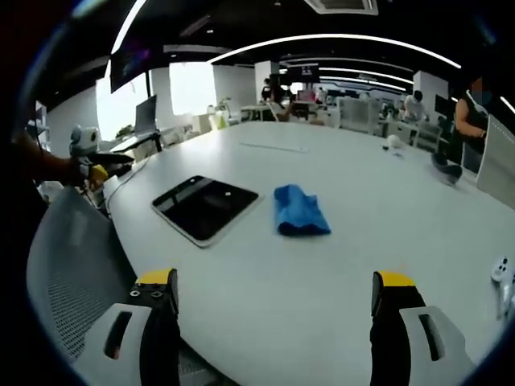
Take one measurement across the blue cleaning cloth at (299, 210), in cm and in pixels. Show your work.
Real size ≈ 8.0 cm
Edge pixels: (274, 210), (320, 210)
Size in pixels = 320 − 274 = 46 px
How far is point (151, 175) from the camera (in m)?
0.51
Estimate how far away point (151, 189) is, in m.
0.41
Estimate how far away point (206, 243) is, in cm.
24.0
